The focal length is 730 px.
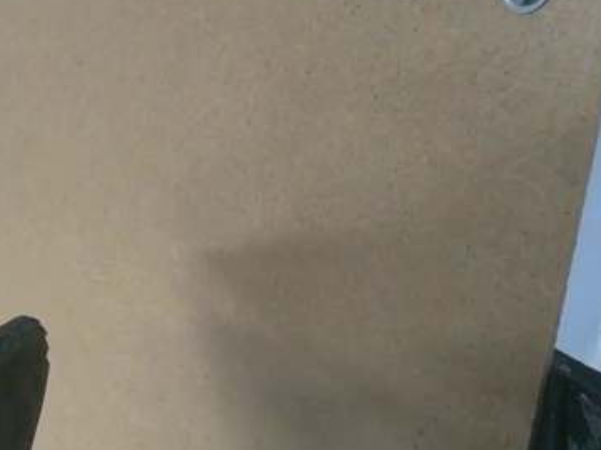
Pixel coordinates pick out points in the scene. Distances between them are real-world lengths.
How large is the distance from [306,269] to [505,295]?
43 millimetres

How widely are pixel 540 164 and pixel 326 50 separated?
47 millimetres

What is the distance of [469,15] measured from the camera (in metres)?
0.120

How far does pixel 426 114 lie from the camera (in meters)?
0.128

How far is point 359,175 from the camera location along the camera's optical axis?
5.46 inches

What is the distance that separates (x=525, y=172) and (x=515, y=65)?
0.017 m

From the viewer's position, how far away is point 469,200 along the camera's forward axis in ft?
0.409

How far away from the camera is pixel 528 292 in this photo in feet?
0.395

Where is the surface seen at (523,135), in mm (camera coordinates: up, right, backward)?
(14, 35, -117)

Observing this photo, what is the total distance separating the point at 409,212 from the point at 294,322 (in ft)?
0.127

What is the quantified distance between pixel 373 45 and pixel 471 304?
0.162 ft

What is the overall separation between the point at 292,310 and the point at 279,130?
38 mm

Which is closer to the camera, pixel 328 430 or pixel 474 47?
pixel 474 47

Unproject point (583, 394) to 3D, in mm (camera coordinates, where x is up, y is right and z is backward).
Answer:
(-23, 39, -100)

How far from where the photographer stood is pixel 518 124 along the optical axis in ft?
0.386

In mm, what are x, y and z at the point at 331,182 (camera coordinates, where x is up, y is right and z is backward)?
(8, 6, -143)

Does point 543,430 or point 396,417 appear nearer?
point 543,430

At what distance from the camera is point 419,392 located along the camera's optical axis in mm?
137

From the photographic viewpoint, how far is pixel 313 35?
14.2 centimetres

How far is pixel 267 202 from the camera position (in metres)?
0.155

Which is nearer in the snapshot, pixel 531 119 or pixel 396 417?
pixel 531 119
